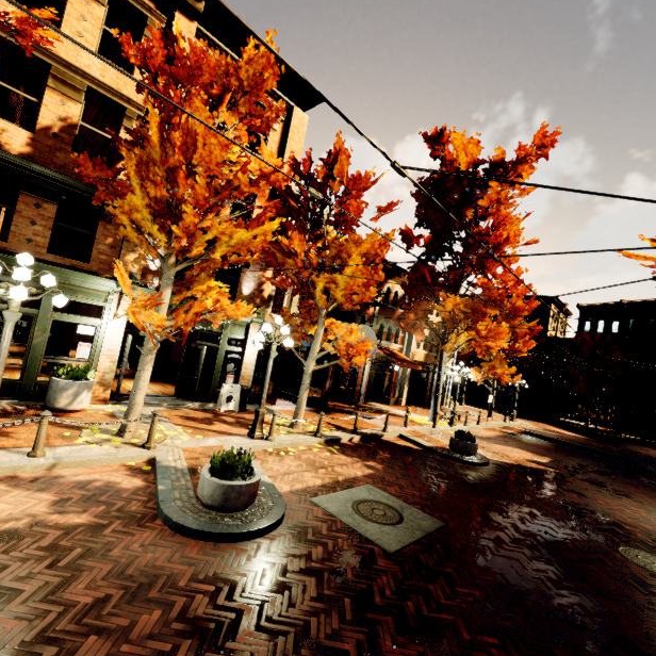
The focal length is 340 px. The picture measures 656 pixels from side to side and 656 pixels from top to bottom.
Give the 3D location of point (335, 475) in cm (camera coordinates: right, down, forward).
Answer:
(21, 378, 873)

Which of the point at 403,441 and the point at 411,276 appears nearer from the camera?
the point at 403,441

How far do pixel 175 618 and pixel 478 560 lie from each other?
4.90m

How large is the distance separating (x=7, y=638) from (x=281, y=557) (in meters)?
2.98

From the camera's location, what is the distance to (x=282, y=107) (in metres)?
9.97

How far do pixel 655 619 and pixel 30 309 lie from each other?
1468 centimetres

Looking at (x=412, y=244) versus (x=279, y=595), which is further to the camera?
(x=412, y=244)

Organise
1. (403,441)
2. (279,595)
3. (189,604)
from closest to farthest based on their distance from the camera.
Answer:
(189,604) < (279,595) < (403,441)

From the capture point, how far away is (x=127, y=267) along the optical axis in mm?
10743

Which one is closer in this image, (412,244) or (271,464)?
(271,464)

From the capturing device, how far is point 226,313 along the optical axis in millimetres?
9098

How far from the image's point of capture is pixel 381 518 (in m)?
6.80

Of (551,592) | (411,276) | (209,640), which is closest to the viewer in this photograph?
(209,640)

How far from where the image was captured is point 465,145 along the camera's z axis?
56.8 ft

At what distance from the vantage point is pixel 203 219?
8.32 meters

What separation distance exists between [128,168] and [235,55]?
8730 millimetres

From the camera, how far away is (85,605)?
3642 mm

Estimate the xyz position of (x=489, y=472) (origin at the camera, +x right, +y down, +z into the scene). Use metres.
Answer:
(5.55, 4.95, 11.65)

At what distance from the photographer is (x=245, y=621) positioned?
3793mm

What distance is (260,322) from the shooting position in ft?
47.3

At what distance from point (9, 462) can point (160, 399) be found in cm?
648

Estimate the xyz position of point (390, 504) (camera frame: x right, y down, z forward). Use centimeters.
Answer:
(139, 390, 753)

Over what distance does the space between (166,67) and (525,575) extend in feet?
37.9
